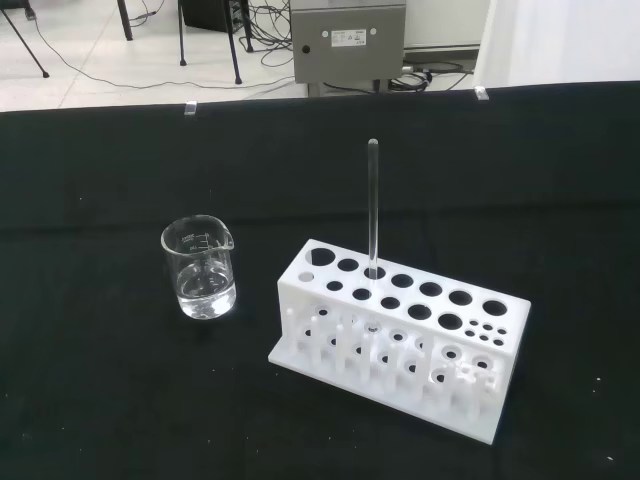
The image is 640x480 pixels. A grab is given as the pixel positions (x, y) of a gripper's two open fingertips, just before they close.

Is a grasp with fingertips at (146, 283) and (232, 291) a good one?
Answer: No

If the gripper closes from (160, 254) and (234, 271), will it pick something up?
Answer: Yes

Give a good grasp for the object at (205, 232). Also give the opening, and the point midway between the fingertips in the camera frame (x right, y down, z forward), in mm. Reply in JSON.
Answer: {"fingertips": [[156, 264], [241, 246]], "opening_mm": 90, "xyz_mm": [-132, 15, 653]}

